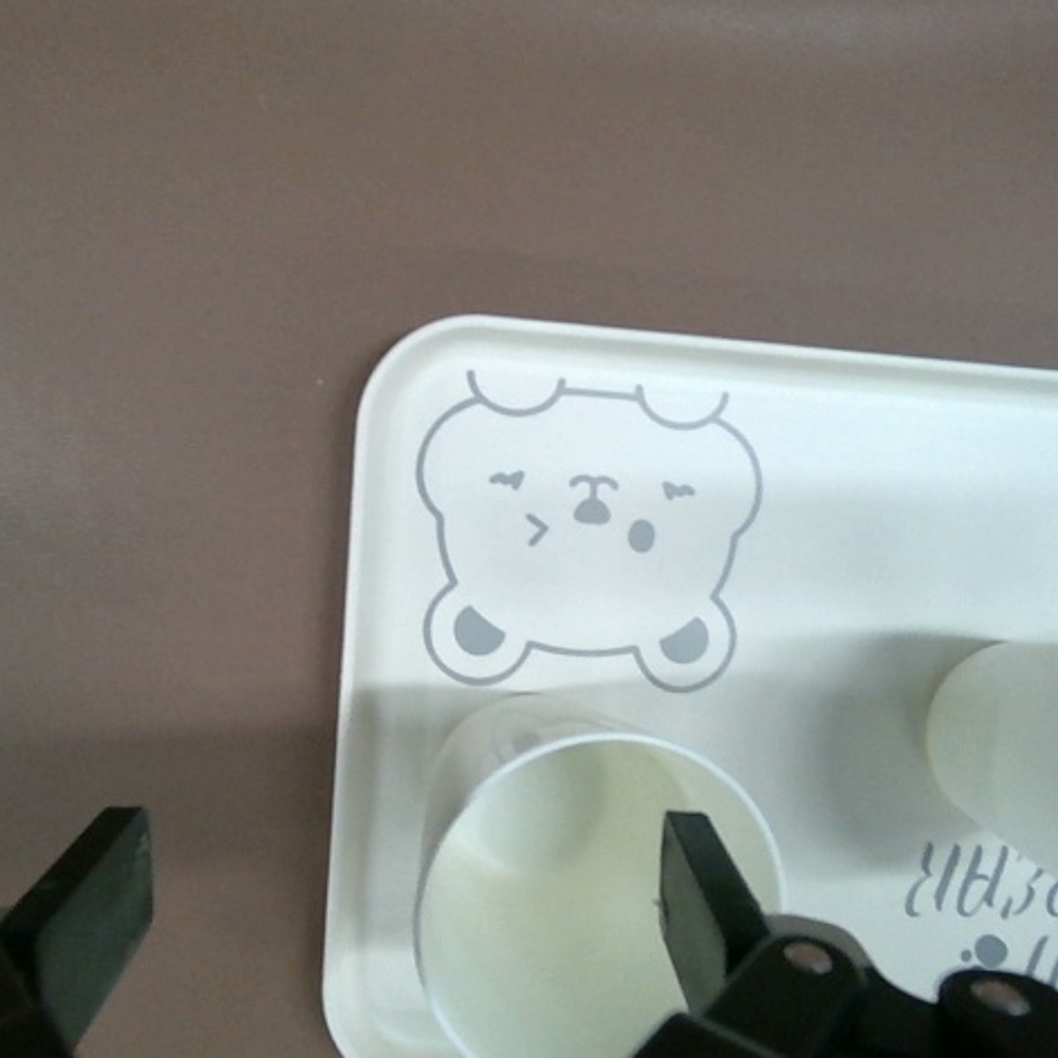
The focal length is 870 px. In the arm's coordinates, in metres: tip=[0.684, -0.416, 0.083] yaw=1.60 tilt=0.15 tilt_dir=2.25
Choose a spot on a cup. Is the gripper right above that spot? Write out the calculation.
Cup: pixel (539, 951)
Spot straight below the gripper: (389, 750)
Error right in the picture ~ 0.036 m
Error up in the picture ~ -0.046 m
Picture right, in the arm's axes = (cos(yaw), sin(yaw)) = (cos(1.60), sin(1.60)) = (-0.029, 1.000)
Picture up, in the arm's axes = (-sin(yaw), cos(yaw)) = (-1.000, -0.029)
Move = error right * picture right + error up * picture up = 0.036 * (-0.029, 1.000) + (-0.046) * (-1.000, -0.029) = (0.045, 0.037) m
Goal = tip + move = (0.684, -0.416) + (0.045, 0.037) = (0.729, -0.379) m
Length of the move = sqrt(0.045**2 + 0.037**2) = 0.058 m
Lined up (within 0.02 m)? 0.058 >= 0.02, so no
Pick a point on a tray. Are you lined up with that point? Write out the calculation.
Tray: pixel (823, 525)
Spot straight below the gripper: (389, 750)
Error right in the picture ~ 0.133 m
Error up in the picture ~ 0.061 m
Picture right, in the arm's axes = (cos(yaw), sin(yaw)) = (cos(1.60), sin(1.60)) = (-0.029, 1.000)
Picture up, in the arm's axes = (-sin(yaw), cos(yaw)) = (-1.000, -0.029)
Move = error right * picture right + error up * picture up = 0.133 * (-0.029, 1.000) + 0.061 * (-1.000, -0.029) = (-0.065, 0.131) m
Goal = tip + move = (0.684, -0.416) + (-0.065, 0.131) = (0.619, -0.285) m
Length of the move = sqrt((-0.065)**2 + 0.131**2) = 0.146 m
Lined up (within 0.02 m)? 0.146 >= 0.02, so no
